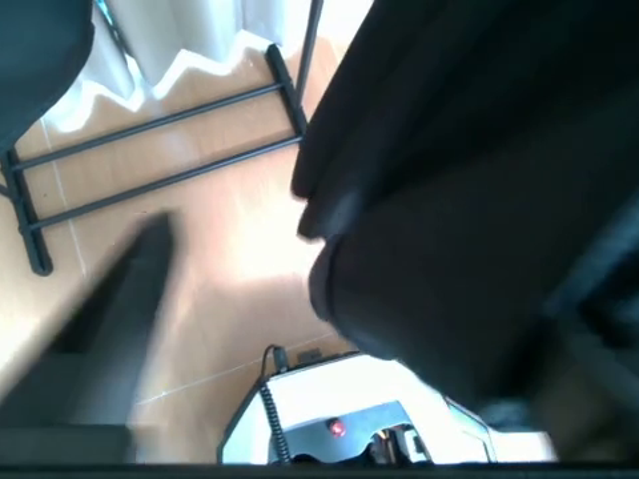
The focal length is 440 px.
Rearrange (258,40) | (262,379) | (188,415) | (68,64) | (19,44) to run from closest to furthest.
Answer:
(19,44) → (68,64) → (262,379) → (188,415) → (258,40)

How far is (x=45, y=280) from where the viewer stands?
1040 mm

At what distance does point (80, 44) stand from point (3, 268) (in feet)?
2.525

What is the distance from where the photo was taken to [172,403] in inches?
41.11

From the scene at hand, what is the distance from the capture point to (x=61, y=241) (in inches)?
41.78

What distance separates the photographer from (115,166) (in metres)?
1.115

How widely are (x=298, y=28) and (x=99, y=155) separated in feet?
2.136

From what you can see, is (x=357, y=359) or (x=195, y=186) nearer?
(x=357, y=359)

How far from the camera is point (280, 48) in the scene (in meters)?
1.223

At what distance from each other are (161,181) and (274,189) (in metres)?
0.298

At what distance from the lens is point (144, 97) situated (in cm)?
115.7

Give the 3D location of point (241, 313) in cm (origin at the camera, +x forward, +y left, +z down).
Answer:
(110.8, 20.1, 18.9)

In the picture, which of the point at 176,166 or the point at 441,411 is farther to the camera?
the point at 176,166

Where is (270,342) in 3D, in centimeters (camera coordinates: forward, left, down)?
(110.8, 12.6, 26.3)

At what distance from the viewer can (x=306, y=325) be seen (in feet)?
3.706

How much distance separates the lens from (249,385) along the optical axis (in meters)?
1.083

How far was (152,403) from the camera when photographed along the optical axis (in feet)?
3.391

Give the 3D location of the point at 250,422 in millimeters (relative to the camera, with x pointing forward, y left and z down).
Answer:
(817, 131, 347)

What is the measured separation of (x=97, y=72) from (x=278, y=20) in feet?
1.529

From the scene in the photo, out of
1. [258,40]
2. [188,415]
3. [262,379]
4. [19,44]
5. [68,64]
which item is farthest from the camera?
[258,40]

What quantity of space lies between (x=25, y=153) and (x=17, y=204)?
14.6 centimetres

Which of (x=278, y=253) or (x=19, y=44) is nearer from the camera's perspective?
(x=19, y=44)

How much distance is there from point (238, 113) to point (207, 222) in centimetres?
31.9
